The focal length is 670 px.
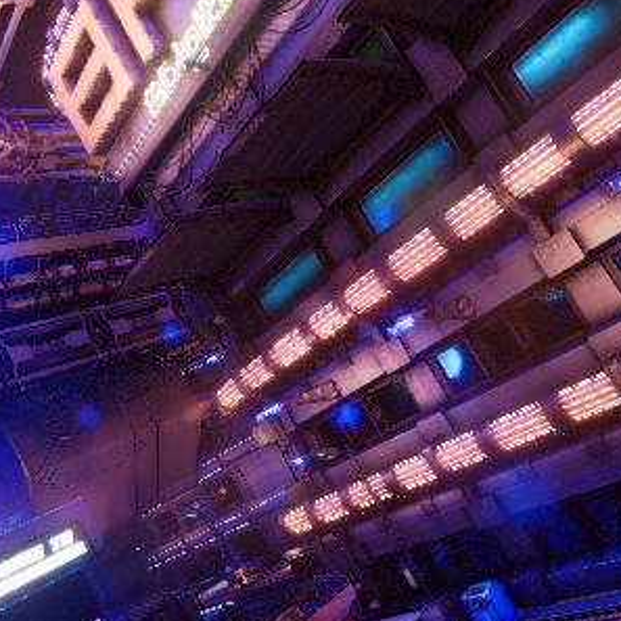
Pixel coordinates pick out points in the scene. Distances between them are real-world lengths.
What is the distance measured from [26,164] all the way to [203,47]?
1676 cm

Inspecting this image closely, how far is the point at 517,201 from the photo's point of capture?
48.4 feet

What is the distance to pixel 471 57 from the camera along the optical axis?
15610 millimetres

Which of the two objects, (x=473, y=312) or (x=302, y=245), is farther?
(x=302, y=245)

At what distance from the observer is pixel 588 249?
1484 cm

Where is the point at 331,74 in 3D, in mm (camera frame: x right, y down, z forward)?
(344, -4718, 14159)

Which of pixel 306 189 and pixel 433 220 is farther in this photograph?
pixel 306 189

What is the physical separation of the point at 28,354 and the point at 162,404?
22.5 feet

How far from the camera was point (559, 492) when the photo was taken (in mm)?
16194

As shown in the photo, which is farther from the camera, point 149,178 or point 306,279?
point 149,178

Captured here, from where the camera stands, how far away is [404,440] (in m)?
18.6

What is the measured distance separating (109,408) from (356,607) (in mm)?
15542

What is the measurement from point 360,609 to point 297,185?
45.8 feet

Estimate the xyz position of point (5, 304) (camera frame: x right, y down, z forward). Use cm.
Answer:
(-1270, -20, 2672)

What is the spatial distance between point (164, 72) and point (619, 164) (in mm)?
12568

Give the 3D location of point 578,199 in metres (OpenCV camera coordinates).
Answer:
(5.48, -2.22, 14.81)

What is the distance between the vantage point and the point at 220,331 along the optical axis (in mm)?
22881

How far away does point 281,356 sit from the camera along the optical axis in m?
19.7

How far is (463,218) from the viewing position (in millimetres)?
15490

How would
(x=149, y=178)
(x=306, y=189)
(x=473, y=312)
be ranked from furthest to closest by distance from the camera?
(x=149, y=178) → (x=306, y=189) → (x=473, y=312)

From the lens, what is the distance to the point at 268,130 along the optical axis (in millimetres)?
14917

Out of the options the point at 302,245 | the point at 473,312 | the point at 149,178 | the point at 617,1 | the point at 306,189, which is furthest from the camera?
the point at 149,178

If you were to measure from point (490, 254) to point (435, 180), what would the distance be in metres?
2.47
